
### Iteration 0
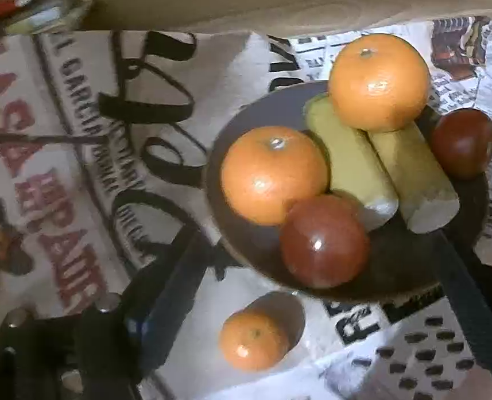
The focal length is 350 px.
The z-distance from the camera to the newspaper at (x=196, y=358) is 18.5cm.
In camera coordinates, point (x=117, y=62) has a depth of 19.4cm.
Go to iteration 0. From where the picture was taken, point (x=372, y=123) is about 20.1cm away.

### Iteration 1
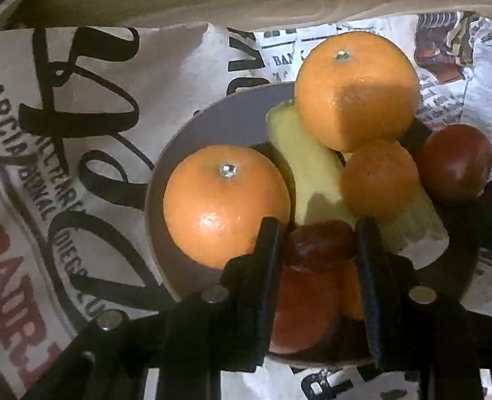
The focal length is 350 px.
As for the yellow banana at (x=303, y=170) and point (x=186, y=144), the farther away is point (x=186, y=144).
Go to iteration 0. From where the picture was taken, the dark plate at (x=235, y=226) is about 21.2cm away.
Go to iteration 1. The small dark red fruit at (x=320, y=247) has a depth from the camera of 11.6cm.
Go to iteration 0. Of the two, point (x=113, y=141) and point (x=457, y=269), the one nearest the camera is point (x=457, y=269).
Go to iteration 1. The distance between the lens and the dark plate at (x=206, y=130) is 23.0cm.
